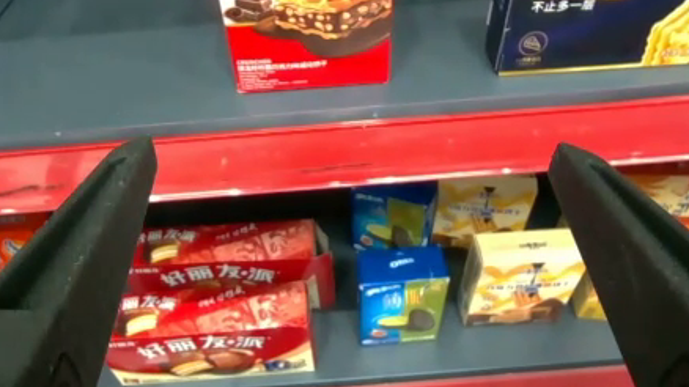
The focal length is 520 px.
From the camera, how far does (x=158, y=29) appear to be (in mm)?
354

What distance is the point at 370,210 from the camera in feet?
2.022

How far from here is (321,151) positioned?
0.942ft

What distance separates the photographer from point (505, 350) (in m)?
0.588

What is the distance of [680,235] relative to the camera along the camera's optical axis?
90 millimetres

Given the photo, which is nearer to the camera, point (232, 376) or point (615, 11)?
point (615, 11)

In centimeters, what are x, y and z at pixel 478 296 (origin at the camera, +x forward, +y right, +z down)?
(55.0, 14.1, 10.8)

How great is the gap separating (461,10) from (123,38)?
0.238 m

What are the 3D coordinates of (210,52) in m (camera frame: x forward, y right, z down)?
(0.329, -0.088, -0.092)

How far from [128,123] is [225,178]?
2.51 inches

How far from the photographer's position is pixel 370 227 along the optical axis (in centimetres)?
63.3

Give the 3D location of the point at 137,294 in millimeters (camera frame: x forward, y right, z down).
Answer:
(519, -211, 104)

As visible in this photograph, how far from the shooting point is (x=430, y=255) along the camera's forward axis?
1.706 ft

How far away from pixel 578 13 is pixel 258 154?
0.632ft

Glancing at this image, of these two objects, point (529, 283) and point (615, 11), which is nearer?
point (615, 11)

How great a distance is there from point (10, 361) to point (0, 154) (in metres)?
0.262

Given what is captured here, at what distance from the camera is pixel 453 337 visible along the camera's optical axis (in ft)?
1.946

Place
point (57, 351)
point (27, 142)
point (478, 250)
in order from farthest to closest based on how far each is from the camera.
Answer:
1. point (478, 250)
2. point (27, 142)
3. point (57, 351)

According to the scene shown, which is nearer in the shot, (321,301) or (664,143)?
(664,143)

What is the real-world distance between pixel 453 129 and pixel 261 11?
0.403 ft

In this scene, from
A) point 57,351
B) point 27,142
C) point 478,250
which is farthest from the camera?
point 478,250

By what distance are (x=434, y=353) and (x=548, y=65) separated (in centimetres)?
37.4

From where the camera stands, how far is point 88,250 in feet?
0.273
